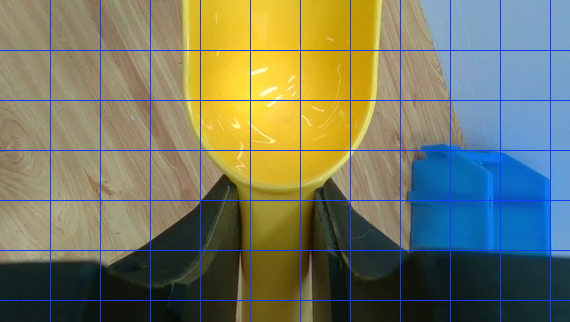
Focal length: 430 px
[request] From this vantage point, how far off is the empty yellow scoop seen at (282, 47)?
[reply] 5.2 inches.
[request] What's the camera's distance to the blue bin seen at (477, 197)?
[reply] 19.3 inches.
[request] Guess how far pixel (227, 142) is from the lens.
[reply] 5.1 inches.
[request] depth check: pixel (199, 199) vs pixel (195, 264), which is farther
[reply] Pixel (199, 199).
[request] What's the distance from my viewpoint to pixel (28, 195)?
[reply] 11.4 inches.
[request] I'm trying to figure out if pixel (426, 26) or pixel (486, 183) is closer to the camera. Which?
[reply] Pixel (486, 183).
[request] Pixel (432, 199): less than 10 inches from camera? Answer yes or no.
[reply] No.
